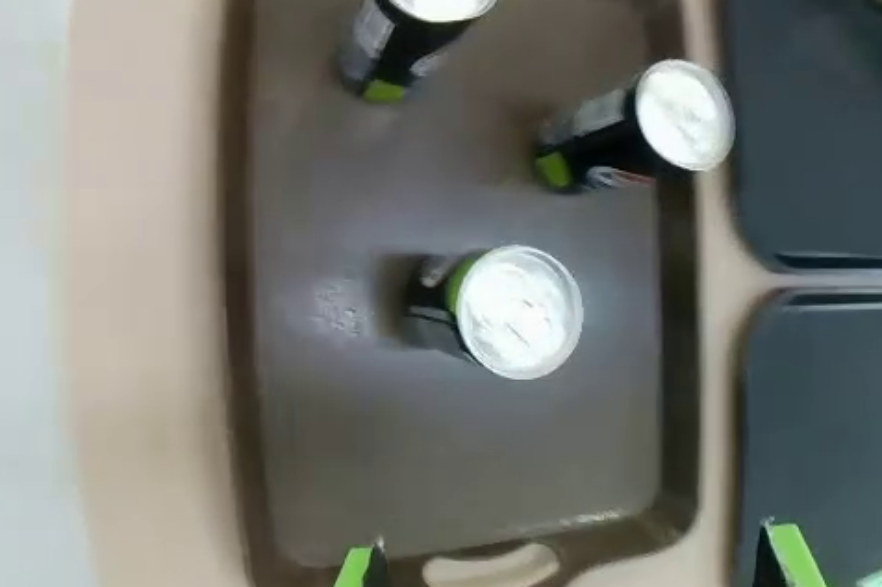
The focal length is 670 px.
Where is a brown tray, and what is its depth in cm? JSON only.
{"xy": [371, 437], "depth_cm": 36.5}
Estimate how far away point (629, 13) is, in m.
0.397
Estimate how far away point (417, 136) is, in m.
0.353
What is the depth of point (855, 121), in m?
0.495
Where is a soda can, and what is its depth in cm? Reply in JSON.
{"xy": [504, 310], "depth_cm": 26.1}
